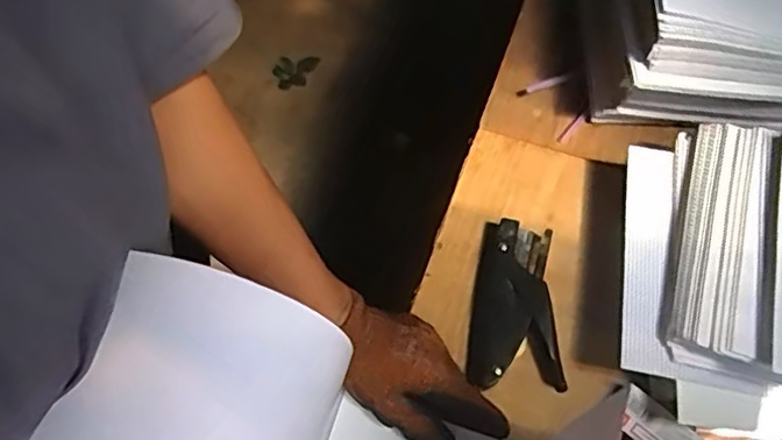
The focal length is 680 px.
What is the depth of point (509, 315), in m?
0.584
